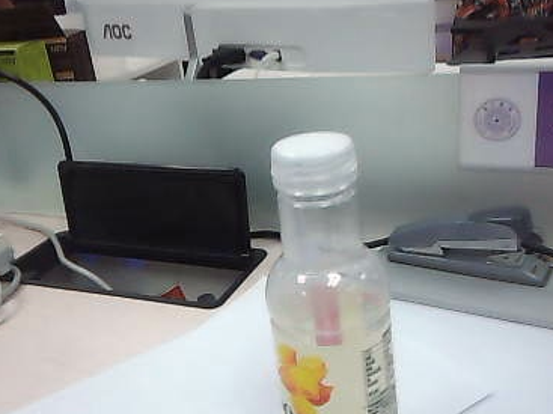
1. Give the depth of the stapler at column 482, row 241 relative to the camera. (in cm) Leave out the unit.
57.6
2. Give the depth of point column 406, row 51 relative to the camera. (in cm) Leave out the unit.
71.8
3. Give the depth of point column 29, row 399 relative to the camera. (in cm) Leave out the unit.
49.8
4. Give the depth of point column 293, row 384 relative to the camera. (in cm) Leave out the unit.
34.7
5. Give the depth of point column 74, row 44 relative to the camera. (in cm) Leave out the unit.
110.6
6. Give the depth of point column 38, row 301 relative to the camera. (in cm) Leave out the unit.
63.8
